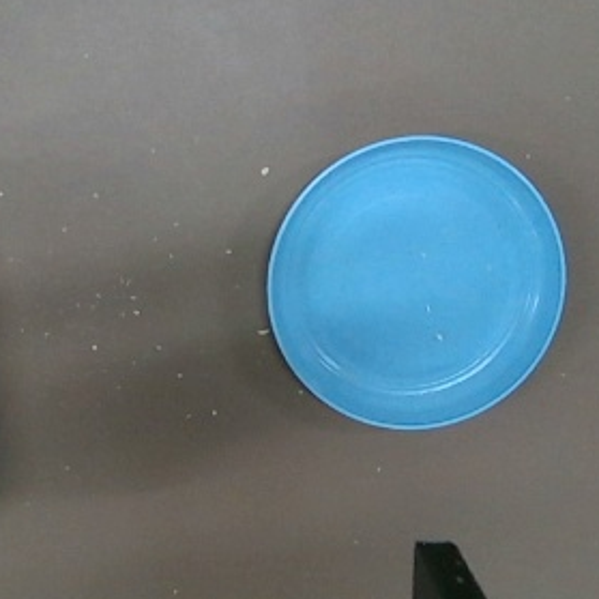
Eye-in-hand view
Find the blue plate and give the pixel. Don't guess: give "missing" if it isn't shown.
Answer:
419,282
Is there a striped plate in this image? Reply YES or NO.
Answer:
NO
